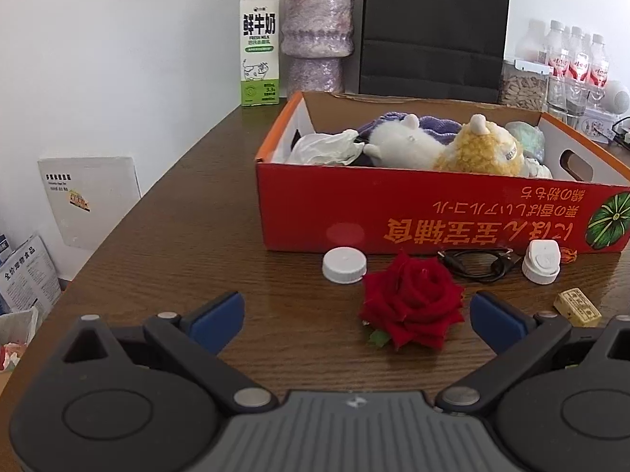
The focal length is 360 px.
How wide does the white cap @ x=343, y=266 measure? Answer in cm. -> 3.0 centimeters
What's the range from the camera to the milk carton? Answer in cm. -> 55.1 centimeters
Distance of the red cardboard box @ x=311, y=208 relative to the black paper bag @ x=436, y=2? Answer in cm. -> 49.7 centimeters
